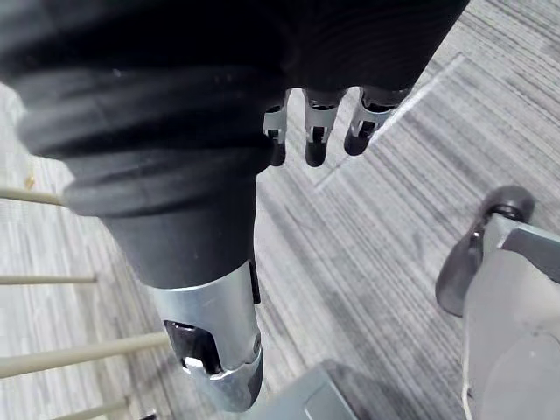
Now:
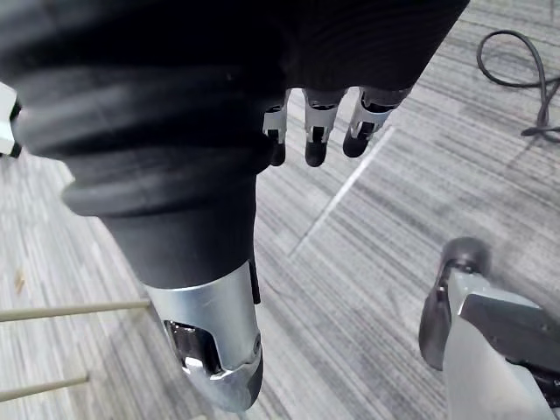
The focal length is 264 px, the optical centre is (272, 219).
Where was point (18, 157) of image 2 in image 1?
hidden
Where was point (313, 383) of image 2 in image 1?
[318, 309]
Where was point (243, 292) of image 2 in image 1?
on the gripper
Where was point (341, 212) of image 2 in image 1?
[383, 145]
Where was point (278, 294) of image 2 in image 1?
[297, 224]
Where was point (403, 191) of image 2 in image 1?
[458, 130]
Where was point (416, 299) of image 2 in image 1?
[443, 245]
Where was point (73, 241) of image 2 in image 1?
hidden
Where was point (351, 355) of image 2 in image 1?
[361, 289]
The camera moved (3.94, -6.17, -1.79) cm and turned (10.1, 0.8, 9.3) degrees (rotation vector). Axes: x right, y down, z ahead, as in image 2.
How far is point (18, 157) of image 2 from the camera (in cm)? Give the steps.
In image 1: hidden, so can't triangulate
Estimated depth ≈ 175.2 cm
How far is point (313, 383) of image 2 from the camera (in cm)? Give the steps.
In image 1: (318, 309)
Lens distortion: small
Without the rotation = (318, 309) rotated by (-10.1, -0.8, -9.3) degrees = (337, 355)
Disparity in y = 355 - 383 = -28 px
Pixels from centre = 355 - 219 = 136 px
Depth = (focal length · move down - pixels from centre · move ahead) / disparity = (264 · (-6.17) - 136 · (-1.79)) / (-28) = (-1628.88 - (-243.44)) / (-28) = -1385.44 / (-28) = 49.5 cm
